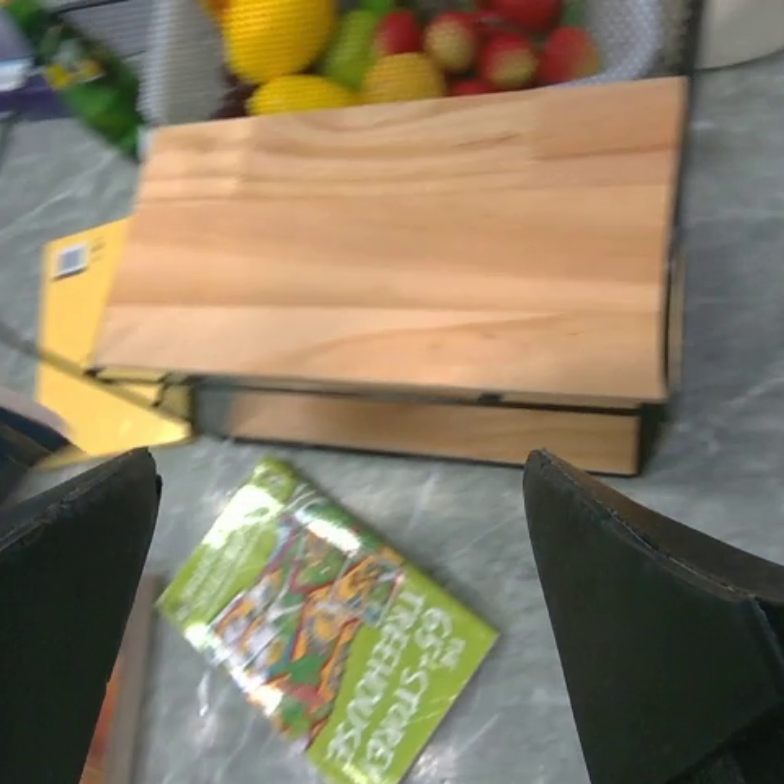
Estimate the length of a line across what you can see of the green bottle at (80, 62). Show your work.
Real size ≈ 5.3 cm
Opposite edges: (54, 89), (100, 42)
Size in pixels = √((100 − 54)² + (89 − 42)²) = 66 px
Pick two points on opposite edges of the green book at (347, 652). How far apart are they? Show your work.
Real size ≈ 19.4 cm
Opposite edges: (207, 539), (436, 725)
Size in pixels = √((436 − 207)² + (725 − 539)²) = 295 px
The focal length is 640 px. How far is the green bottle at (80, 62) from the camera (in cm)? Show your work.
Distance from the camera = focal length × real size ÷ size in pixels = 640 × 5.3 ÷ 66 = 51.4 cm
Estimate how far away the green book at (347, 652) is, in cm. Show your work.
Distance from the camera = focal length × real size ÷ size in pixels = 640 × 19.4 ÷ 295 = 42.1 cm
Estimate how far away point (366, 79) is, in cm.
43.2
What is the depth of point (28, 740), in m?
0.094
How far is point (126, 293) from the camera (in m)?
0.350
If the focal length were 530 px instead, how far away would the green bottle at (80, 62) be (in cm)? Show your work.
Distance from the camera = focal length × real size ÷ size in pixels = 530 × 5.3 ÷ 66 = 42.6 cm
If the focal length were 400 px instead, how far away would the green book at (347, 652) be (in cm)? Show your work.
Distance from the camera = focal length × real size ÷ size in pixels = 400 × 19.4 ÷ 295 = 26.3 cm
